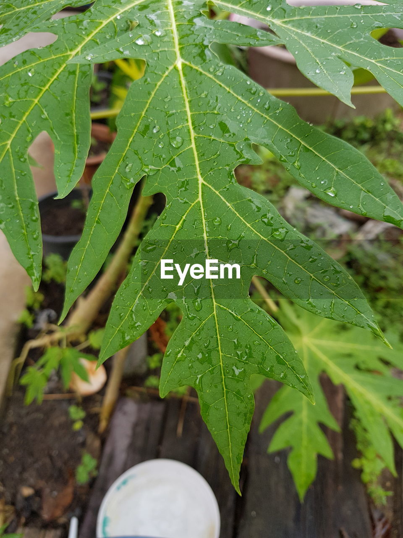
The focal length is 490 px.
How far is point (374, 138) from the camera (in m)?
1.219
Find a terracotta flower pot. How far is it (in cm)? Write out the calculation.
Position in the image: (100, 156)
Edge pixels: (87, 182), (105, 125)
Apparent size = sqrt((105 - 87)**2 + (182 - 125)**2) = 60 px
Physical size ~ 15.1 cm
Distance from the camera = focal length * physical size / apparent size = 490 * 15.1 / 60 = 123.3 cm
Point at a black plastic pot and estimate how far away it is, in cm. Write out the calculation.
Position in the image: (58, 240)
Edge pixels: (57, 193), (58, 254)
Apparent size = sqrt((58 - 57)**2 + (254 - 193)**2) = 61 px
Physical size ~ 13.8 cm
Distance from the camera = focal length * physical size / apparent size = 490 * 13.8 / 61 = 110.9 cm
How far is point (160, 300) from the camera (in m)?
0.521
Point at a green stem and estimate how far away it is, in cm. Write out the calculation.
Position in the image: (273, 92)
Edge pixels: (90, 113), (385, 90)
Apparent size = sqrt((385 - 90)**2 + (113 - 90)**2) = 296 px
Physical size ~ 47.3 cm
Distance from the camera = focal length * physical size / apparent size = 490 * 47.3 / 296 = 78.3 cm
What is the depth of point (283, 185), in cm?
117.7
